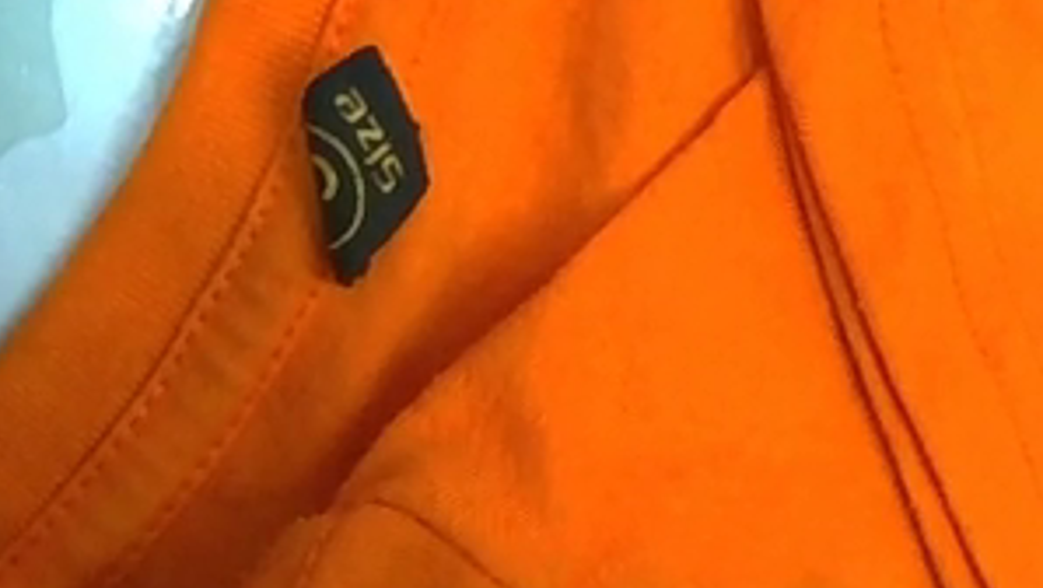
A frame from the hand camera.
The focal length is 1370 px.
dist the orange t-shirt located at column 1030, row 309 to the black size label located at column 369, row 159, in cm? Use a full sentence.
The vector from the orange t-shirt located at column 1030, row 309 to the black size label located at column 369, row 159 has a length of 8.5 cm.
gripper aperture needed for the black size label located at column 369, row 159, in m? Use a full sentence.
Edge to edge, the black size label located at column 369, row 159 spans 0.011 m.
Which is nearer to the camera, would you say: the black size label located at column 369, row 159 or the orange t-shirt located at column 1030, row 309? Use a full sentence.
Checking the black size label located at column 369, row 159 against the orange t-shirt located at column 1030, row 309, the one with less depth is the black size label.
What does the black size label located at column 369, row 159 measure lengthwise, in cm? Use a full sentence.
At full length, the black size label located at column 369, row 159 measures close to 1.8 cm.
